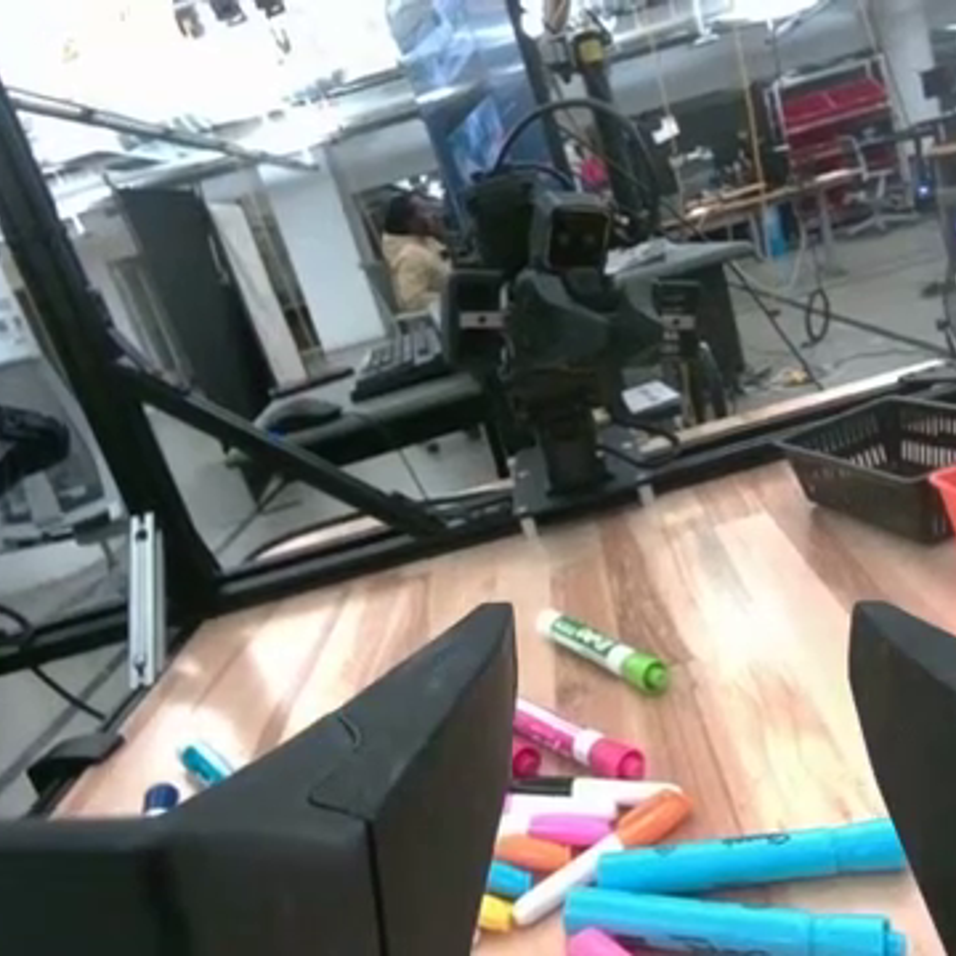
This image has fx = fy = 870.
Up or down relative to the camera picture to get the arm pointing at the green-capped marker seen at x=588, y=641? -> down
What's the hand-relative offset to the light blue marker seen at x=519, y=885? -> left: 4.4 centimetres / down: 22.3 centimetres / forward: 17.6 centimetres
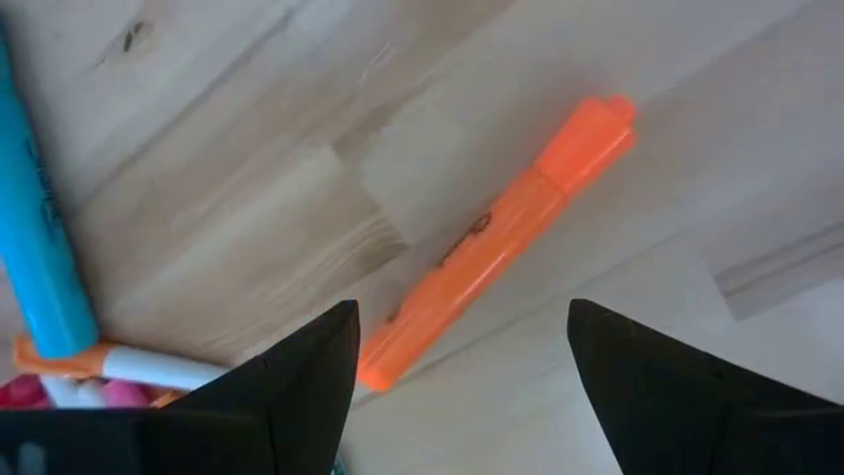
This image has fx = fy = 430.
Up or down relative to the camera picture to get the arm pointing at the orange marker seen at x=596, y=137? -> up
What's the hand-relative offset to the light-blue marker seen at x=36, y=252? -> left: 14.2 centimetres / up: 0.1 centimetres / forward: 3.7 centimetres
